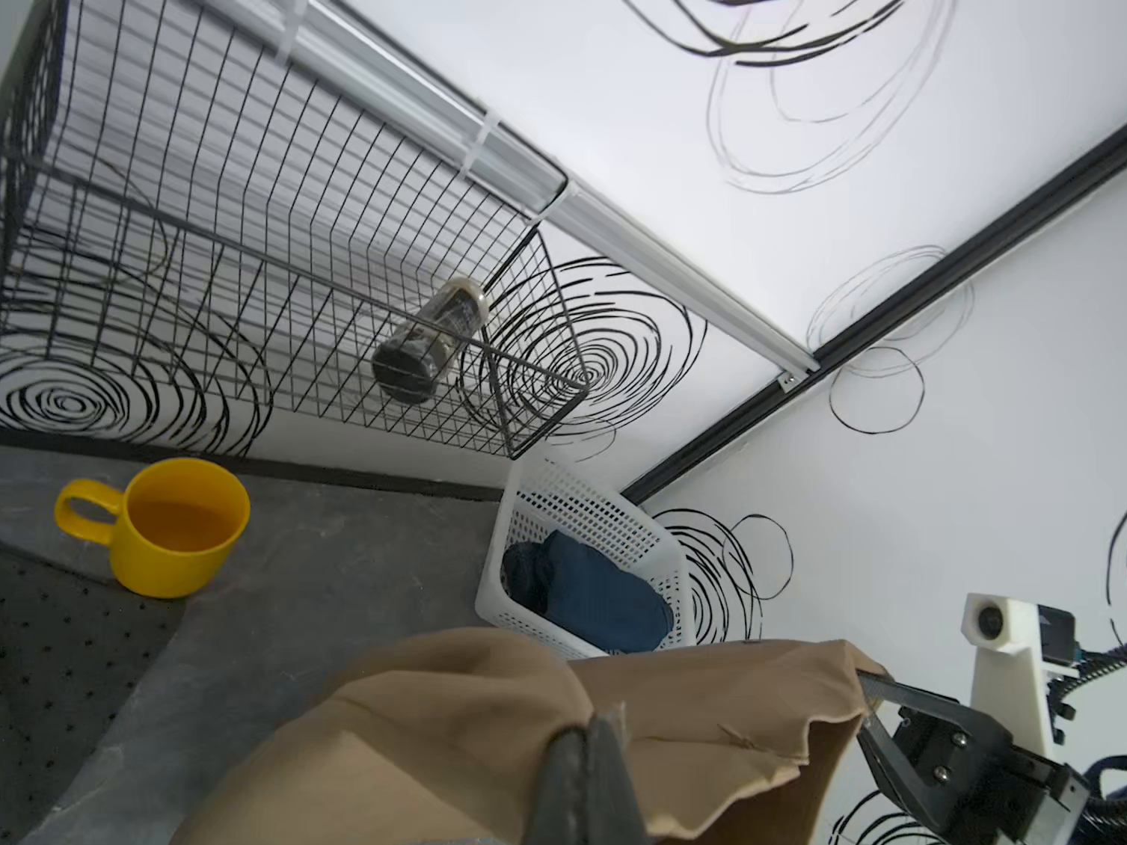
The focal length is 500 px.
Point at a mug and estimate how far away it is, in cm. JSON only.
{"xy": [184, 509], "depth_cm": 42.3}
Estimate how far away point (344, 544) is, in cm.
56.3
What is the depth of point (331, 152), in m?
0.336
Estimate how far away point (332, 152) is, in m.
0.336
